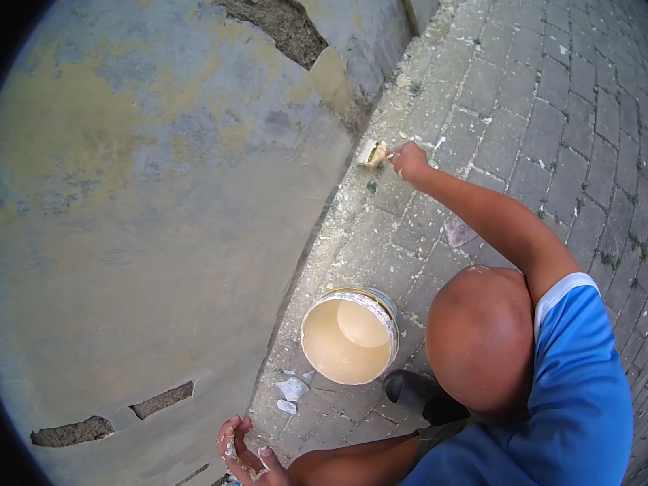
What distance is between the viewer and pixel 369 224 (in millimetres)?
635

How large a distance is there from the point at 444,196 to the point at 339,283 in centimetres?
39.5

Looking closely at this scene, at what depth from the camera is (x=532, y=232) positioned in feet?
0.693

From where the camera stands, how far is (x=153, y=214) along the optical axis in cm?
26.8

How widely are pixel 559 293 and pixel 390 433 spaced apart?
72.1 centimetres

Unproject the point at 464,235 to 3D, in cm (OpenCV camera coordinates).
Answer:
(32.8, -1.8, 52.0)

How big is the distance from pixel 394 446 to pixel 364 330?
351mm

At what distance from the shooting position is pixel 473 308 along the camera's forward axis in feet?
0.559

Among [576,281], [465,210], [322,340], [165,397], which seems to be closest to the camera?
[576,281]

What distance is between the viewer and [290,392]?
73.2 centimetres

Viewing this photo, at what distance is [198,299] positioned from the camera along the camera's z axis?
40.0cm

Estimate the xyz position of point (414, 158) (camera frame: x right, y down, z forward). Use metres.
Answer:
(0.160, -0.153, 0.411)

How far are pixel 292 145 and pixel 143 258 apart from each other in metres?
0.317

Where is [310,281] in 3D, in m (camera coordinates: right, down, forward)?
(-0.039, 0.109, 0.699)

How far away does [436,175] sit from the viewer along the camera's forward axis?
0.362 metres

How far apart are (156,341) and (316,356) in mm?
345

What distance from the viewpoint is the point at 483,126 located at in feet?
1.599

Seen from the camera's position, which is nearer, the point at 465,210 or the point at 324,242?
the point at 465,210

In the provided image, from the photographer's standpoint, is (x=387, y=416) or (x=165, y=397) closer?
(x=165, y=397)

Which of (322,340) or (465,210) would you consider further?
(322,340)

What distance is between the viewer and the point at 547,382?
10.7 centimetres

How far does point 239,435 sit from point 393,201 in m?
0.589

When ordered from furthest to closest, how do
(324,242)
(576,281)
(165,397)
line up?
(324,242)
(165,397)
(576,281)
